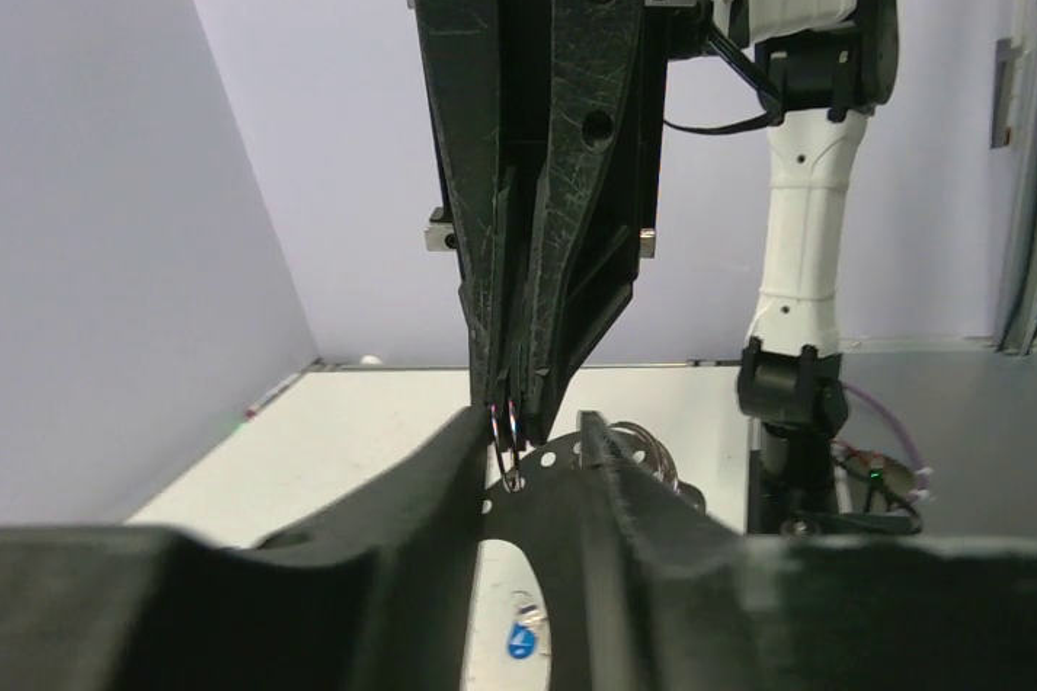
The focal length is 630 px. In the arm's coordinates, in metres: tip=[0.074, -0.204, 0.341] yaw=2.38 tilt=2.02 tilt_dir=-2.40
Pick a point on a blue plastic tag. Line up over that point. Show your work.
Blue plastic tag: at (519, 646)
Where the gripper would land: (533, 428)
Gap right in the image ≈ -0.075 m
Gap up in the image ≈ 0.218 m (measured parallel to the ground, though from here the point appears below the landing spot)
Image right, in the arm's axes = (cos(yaw), sin(yaw)) = (cos(2.38), sin(2.38)) = (-0.724, 0.690)
Image up, in the arm's axes = (-sin(yaw), cos(yaw)) = (-0.690, -0.724)
Move = gap right * image right + gap up * image up = -0.075 * (-0.724, 0.690) + 0.218 * (-0.690, -0.724) = (-0.096, -0.210) m
Target = tip + move = (0.074, -0.204) + (-0.096, -0.210) = (-0.022, -0.414) m
Distance to move = sqrt((-0.096)^2 + (-0.210)^2) = 0.231 m
Lined up already (within 0.02 m)? 0.231 >= 0.02, so no
